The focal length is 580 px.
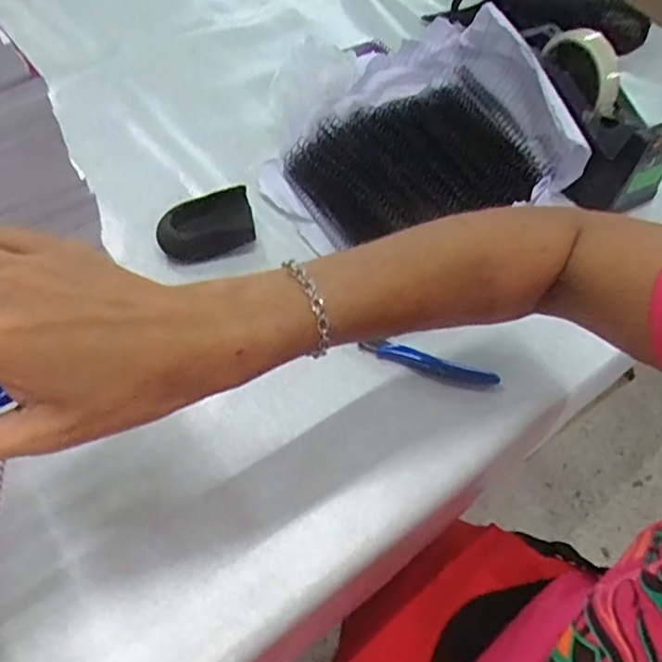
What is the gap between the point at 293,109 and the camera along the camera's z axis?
1.980 ft

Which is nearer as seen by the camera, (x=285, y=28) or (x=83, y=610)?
(x=83, y=610)

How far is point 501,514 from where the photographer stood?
1.270 m

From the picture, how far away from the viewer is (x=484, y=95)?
2.039 feet

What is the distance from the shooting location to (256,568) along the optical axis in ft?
1.225

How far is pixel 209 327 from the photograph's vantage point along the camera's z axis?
24.9 centimetres

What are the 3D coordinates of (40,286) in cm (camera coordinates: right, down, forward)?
(-11.6, -1.8, 23.2)

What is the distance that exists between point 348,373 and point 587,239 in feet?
0.671

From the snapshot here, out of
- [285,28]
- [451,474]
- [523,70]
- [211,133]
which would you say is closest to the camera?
[451,474]

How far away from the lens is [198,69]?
707 millimetres

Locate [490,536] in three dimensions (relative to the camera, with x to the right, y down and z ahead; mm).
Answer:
(158, 204, 577)

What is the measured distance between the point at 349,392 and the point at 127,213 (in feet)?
0.931

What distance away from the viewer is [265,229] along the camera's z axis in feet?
1.808

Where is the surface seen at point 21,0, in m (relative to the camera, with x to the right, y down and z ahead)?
(-0.416, -0.444, 0.782)

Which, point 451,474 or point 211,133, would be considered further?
point 211,133

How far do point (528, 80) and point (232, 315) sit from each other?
45.3cm

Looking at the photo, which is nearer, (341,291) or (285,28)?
(341,291)

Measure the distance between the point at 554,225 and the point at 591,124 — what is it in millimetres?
312

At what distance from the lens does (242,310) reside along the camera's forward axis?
26.0 cm

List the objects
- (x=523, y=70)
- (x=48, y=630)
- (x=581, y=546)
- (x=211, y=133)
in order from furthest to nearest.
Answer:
(x=581, y=546), (x=211, y=133), (x=523, y=70), (x=48, y=630)

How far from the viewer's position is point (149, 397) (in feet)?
0.795

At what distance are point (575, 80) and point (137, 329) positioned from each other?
20.07 inches

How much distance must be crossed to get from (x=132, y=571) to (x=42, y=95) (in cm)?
31.4
